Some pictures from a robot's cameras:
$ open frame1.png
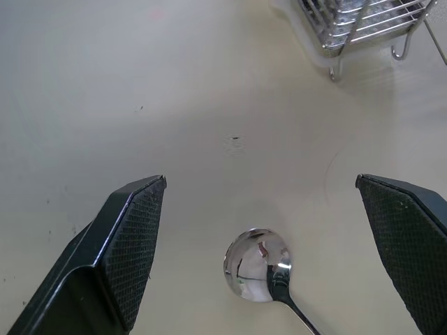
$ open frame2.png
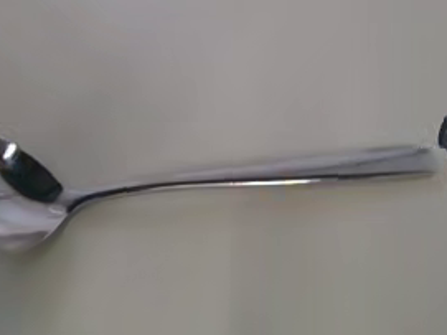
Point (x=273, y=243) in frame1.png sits 17.7 cm from the camera.
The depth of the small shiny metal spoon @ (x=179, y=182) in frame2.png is 21.9 cm.
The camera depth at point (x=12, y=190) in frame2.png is 20.8 cm.
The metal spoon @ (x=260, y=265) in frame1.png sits 17.3 cm from the camera.
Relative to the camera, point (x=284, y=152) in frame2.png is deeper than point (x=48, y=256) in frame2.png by 3.4 cm.
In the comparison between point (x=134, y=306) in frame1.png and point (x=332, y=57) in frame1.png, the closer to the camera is point (x=134, y=306) in frame1.png.
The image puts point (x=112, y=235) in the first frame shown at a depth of 6.3 cm.
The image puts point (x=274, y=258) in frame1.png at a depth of 17.4 cm.
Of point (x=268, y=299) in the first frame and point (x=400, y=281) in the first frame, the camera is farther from point (x=268, y=299) in the first frame.
